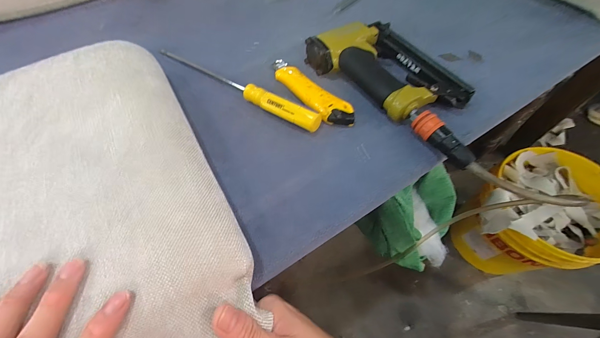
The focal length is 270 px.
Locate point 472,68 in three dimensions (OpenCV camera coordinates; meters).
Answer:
(0.243, -0.142, 0.375)

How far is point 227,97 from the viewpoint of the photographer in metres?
0.38

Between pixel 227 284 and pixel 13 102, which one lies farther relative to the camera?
pixel 13 102

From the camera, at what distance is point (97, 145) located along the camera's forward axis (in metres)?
0.26

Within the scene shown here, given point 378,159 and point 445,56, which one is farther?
point 445,56

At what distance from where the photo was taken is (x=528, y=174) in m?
0.84

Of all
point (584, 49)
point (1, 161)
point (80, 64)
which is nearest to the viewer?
point (1, 161)

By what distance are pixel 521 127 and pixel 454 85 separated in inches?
43.69

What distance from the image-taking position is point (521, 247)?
72.4 cm

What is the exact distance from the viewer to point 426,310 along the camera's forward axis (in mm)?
928

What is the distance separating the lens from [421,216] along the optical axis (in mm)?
545

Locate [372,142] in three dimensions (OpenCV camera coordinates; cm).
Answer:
(8.9, -3.2, 32.6)

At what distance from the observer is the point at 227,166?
1.043 feet

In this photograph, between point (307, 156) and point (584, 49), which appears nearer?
point (307, 156)

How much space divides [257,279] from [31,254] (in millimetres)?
181

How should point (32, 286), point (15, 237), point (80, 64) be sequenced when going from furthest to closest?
point (80, 64) > point (15, 237) > point (32, 286)

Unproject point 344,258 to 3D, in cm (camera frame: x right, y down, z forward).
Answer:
(16.2, 32.7, 97.4)

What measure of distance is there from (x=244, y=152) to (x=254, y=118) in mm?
52

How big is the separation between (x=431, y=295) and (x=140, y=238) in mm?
1025

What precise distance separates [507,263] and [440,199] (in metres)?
0.54

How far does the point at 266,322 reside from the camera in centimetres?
21.6

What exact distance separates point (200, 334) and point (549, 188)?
106.7 centimetres

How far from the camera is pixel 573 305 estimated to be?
0.89 metres
